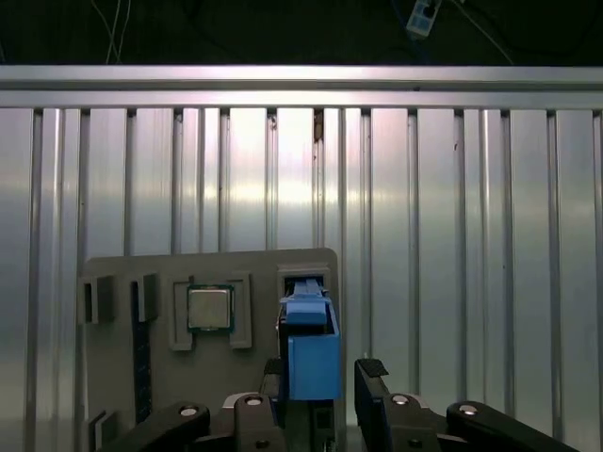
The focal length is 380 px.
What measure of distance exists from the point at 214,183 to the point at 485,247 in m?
0.237

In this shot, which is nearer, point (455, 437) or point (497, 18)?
point (455, 437)

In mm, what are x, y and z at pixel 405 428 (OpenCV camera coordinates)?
(27, 50, 94)

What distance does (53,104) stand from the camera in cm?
31.7

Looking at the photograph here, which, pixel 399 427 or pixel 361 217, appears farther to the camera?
pixel 361 217

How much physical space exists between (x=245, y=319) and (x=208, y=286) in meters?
0.039

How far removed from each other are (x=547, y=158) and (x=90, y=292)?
393 mm

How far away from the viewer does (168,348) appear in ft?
0.990

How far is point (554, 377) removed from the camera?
0.313m

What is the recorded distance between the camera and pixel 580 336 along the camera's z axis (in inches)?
12.29

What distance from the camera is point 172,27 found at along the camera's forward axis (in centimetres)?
117.1

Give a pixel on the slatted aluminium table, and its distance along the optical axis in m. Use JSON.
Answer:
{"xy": [452, 236], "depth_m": 0.315}

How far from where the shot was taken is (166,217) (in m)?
0.315

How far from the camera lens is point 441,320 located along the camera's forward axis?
1.025ft

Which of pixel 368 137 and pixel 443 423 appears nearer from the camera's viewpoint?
pixel 443 423

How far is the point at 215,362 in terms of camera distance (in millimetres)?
301

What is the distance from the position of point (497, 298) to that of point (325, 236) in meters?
0.154

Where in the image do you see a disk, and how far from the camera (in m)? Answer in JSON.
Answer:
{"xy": [311, 362], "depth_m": 0.152}

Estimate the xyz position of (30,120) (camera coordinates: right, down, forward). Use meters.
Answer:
(-0.231, -0.095, 0.317)
